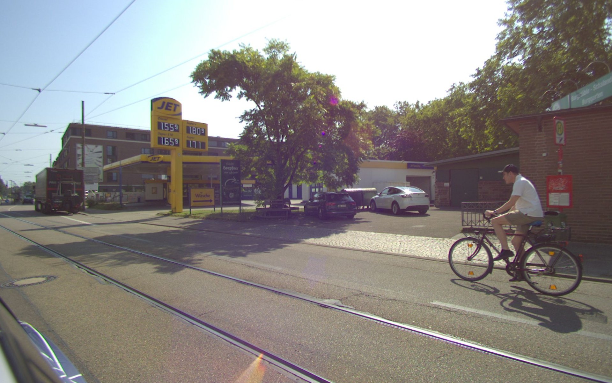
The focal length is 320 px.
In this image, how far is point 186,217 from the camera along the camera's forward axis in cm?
1993

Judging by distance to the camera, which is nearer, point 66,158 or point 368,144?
point 368,144

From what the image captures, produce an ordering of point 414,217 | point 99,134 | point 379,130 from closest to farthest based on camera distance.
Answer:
1. point 414,217
2. point 379,130
3. point 99,134

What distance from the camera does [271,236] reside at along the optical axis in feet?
37.8

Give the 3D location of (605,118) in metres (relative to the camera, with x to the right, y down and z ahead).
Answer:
(7.51, -1.79, 8.08)

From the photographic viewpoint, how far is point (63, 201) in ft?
85.4

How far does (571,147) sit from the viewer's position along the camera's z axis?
8.51m

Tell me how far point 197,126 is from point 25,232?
1257 cm

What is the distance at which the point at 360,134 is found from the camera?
20.4 metres

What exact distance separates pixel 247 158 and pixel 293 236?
1032 cm

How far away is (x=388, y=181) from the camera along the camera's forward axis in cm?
3422

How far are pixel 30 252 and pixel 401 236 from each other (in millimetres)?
10794

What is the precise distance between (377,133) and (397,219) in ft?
19.9

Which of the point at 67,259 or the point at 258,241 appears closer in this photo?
the point at 67,259

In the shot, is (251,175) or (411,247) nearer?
(411,247)

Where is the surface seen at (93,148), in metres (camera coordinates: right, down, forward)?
(-48.92, -9.55, 72.71)

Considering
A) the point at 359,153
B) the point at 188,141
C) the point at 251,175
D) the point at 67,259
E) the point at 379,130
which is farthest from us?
the point at 188,141

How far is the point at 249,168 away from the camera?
71.8 ft

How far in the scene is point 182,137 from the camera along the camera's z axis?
22905mm

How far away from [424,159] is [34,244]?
40004 mm

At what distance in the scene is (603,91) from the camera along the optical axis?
8441 millimetres

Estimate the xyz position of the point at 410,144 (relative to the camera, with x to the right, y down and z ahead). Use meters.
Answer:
(13.88, -6.09, 42.35)

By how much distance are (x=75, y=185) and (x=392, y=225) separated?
89.1 ft
